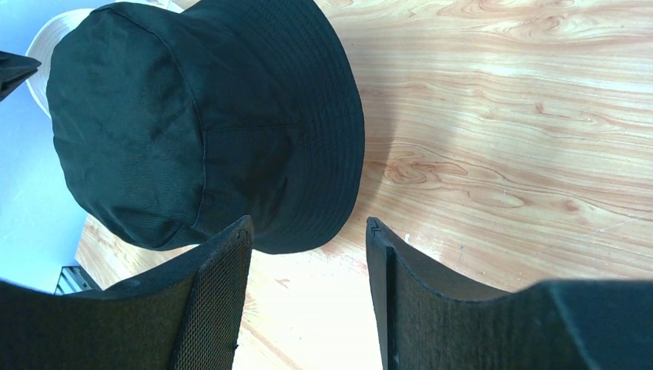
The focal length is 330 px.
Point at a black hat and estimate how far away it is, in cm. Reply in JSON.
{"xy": [205, 98], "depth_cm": 18.6}
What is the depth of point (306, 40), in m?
0.256
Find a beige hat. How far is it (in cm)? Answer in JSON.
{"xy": [66, 19], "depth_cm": 60.6}
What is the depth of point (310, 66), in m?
0.253
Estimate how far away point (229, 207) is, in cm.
20.8
